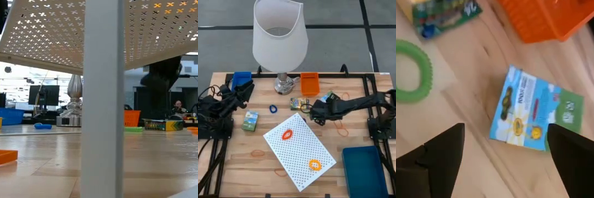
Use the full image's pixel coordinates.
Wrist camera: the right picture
fingertip plane to the small blue-and-green printed box seen at [534, 112]: 0.076 meters
sideways offset of the small blue-and-green printed box seen at [534, 112] from fingertips: 0.037 meters to the right
